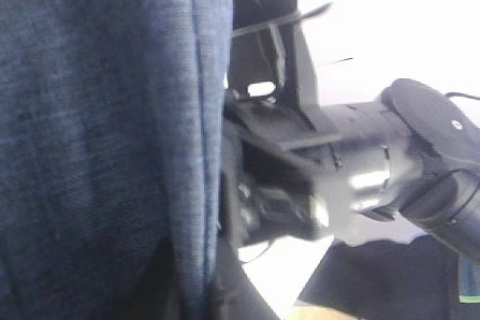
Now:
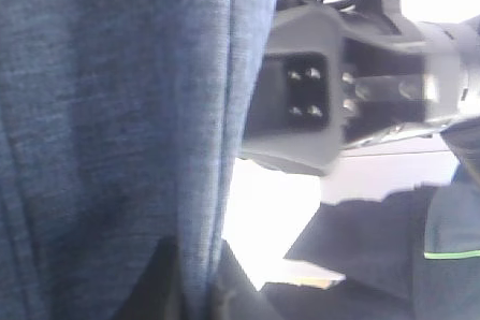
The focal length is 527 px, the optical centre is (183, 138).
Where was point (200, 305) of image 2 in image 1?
on the gripper
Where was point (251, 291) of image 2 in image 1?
on the gripper
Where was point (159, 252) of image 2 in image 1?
on the gripper
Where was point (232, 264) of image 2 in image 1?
on the gripper
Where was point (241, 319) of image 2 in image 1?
on the gripper
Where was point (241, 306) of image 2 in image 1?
on the gripper
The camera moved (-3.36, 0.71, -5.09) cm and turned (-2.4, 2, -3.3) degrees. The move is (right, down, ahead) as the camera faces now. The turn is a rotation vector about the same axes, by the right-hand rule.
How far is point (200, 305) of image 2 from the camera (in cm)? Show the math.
In image 1: it moves with the camera, so can't triangulate
Estimated depth ≈ 9.8 cm
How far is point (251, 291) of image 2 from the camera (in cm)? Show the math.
In image 1: it moves with the camera, so can't triangulate
Estimated depth ≈ 9.3 cm
